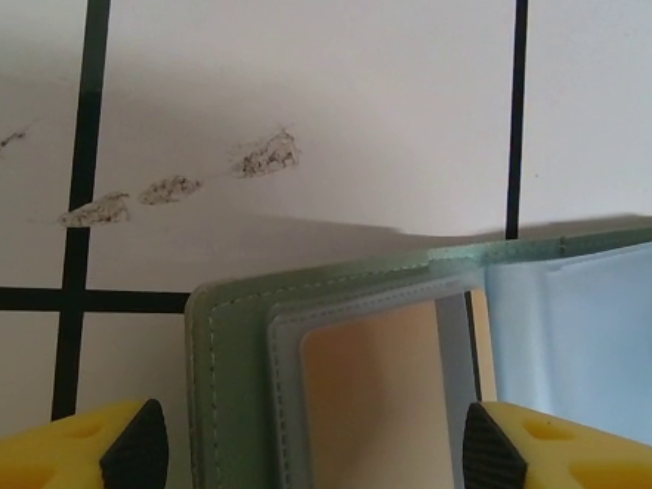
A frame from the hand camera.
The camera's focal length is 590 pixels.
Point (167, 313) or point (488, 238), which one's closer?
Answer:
Point (167, 313)
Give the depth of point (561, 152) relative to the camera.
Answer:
Around 15.3 centimeters
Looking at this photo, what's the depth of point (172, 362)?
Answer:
Around 11.0 centimeters
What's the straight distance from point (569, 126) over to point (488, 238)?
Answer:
Around 4.0 centimeters
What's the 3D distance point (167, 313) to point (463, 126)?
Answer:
Around 8.0 centimeters
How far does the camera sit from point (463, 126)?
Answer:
Around 13.9 centimeters
